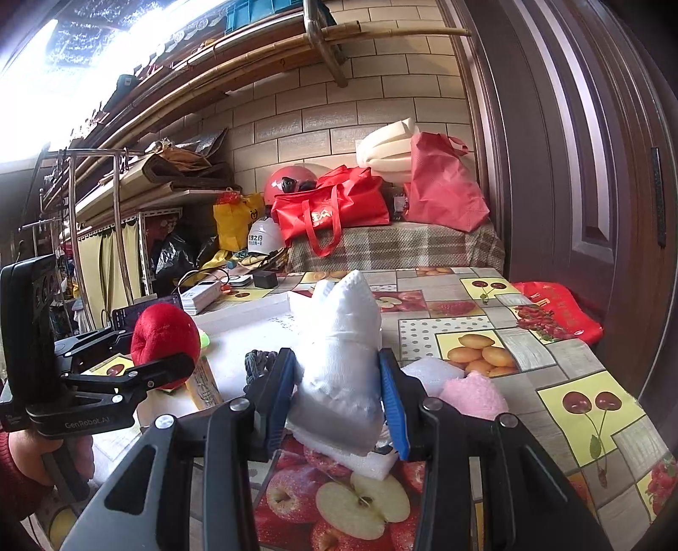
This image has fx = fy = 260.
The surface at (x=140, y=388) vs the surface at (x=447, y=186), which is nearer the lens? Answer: The surface at (x=140, y=388).
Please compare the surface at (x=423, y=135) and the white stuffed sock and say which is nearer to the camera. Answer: The white stuffed sock.
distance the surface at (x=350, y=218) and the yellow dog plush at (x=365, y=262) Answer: Can't see any yellow dog plush.
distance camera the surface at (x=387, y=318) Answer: 45.5cm.
